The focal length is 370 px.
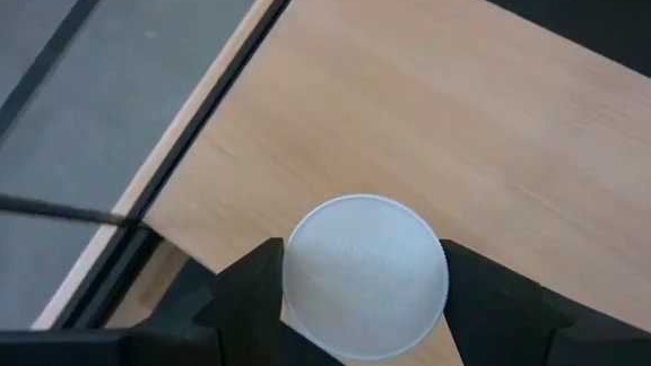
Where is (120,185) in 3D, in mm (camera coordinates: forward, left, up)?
(1125, 633, -9)

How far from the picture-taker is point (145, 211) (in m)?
0.19

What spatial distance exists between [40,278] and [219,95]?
1.24 meters

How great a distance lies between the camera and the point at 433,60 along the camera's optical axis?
18.9cm

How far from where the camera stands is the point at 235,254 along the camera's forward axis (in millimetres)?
184

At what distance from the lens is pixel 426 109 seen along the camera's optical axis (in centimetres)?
18.5

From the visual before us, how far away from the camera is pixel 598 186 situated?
170 mm

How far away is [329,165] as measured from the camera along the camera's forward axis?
186mm

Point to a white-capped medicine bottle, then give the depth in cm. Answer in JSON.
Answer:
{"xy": [366, 275], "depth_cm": 9.5}

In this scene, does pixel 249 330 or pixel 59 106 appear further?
pixel 59 106

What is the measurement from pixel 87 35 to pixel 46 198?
55.5 centimetres

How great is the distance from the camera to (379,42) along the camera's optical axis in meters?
0.19

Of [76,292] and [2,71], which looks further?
[2,71]

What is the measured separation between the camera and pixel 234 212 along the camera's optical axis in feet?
0.61

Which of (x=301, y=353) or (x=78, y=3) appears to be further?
(x=78, y=3)

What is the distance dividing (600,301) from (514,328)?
0.13 meters

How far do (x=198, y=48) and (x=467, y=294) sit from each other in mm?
1266

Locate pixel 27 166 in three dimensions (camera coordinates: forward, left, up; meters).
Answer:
(1.172, 0.959, 0.053)
